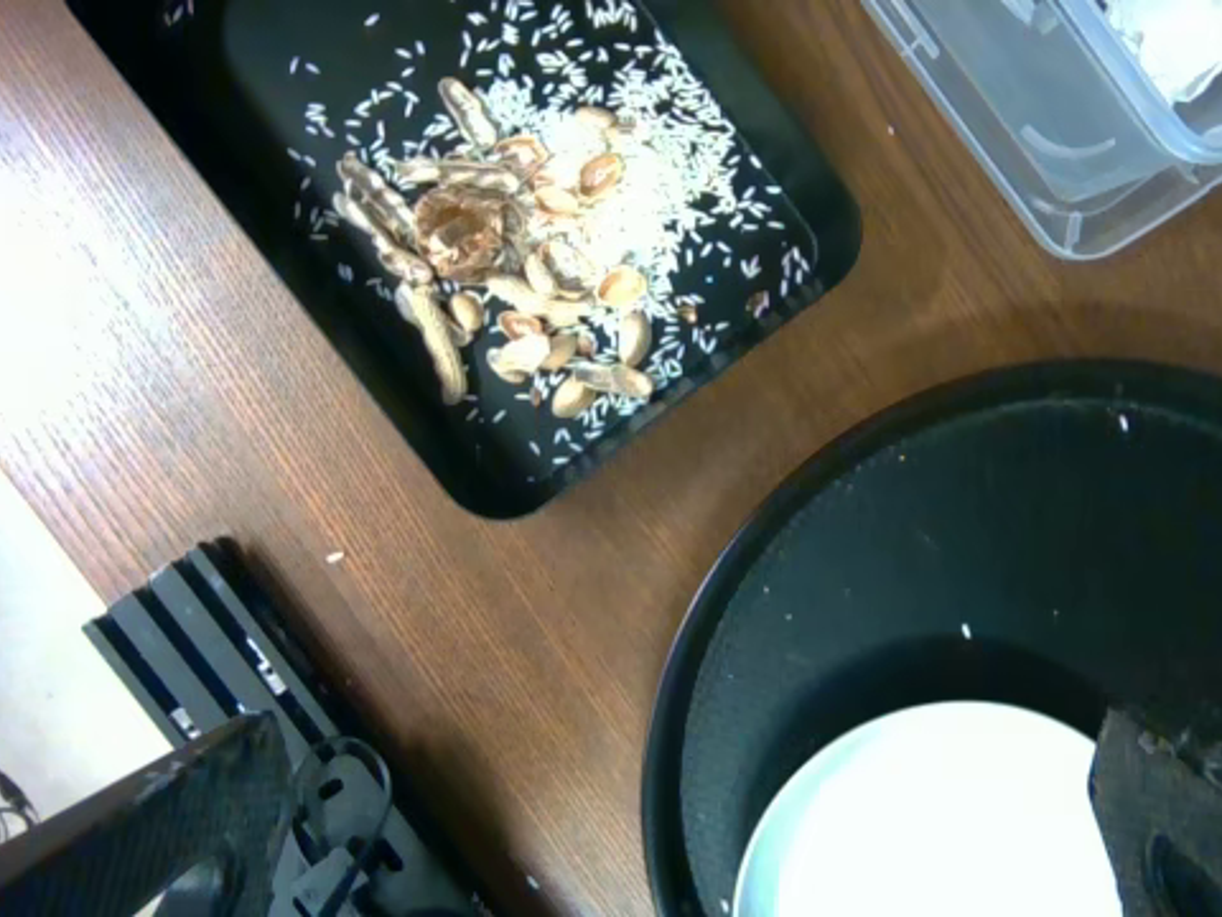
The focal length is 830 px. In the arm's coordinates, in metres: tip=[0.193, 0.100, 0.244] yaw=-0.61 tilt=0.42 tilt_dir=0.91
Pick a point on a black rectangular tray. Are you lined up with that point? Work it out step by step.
Black rectangular tray: at (215, 54)
Going straight down, the gripper lands at: (685, 520)
Offset right in the image ≈ -0.196 m
Offset up in the image ≈ 0.192 m
Image right, in the arm's axes = (cos(yaw), sin(yaw)) = (cos(-0.61), sin(-0.61)) = (0.820, -0.573)
Image up, in the arm's axes = (-sin(yaw), cos(yaw)) = (0.573, 0.820)
Move = offset right × image right + offset up × image up = -0.196 × (0.820, -0.573) + 0.192 × (0.573, 0.820) = (-0.051, 0.270) m
New position = tip + move = (0.193, 0.100) + (-0.051, 0.270) = (0.142, 0.370) m
Distance to move = √((-0.051)² + 0.270²) = 0.275 m
Lined up (within 0.02 m)? 0.275 ≥ 0.02, so no
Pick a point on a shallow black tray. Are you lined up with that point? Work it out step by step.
Shallow black tray: at (1095, 510)
Going straight down, the gripper lands at: (685, 520)
Offset right in the image ≈ 0.177 m
Offset up in the image ≈ 0.005 m
Image right, in the arm's axes = (cos(yaw), sin(yaw)) = (cos(-0.61), sin(-0.61)) = (0.820, -0.573)
Image up, in the arm's axes = (-sin(yaw), cos(yaw)) = (0.573, 0.820)
Move = offset right × image right + offset up × image up = 0.177 × (0.820, -0.573) + 0.005 × (0.573, 0.820) = (0.148, -0.097) m
New position = tip + move = (0.193, 0.100) + (0.148, -0.097) = (0.341, 0.003) m
Distance to move = √(0.148² + (-0.097)²) = 0.177 m
Lined up (within 0.02 m)? 0.177 ≥ 0.02, so no
